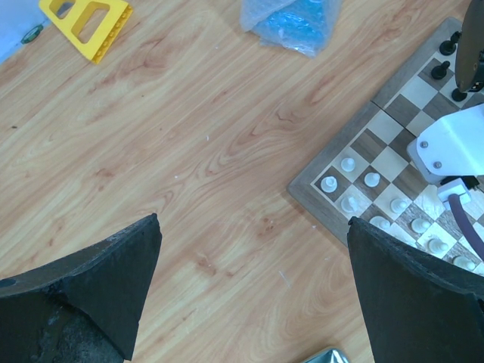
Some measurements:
Query: Are the gripper fingertips closer than 10 cm to the white pawn at (x=330, y=183)? Yes or no?
Result: no
Query: How much left-right adjustment before the fingers are lined up with the black pawn at (x=439, y=72)?
Result: right: 20.8 cm
Query: What is the remaining forward travel for the fingers to reach the black pawn at (x=439, y=72)?
Result: 25.3 cm
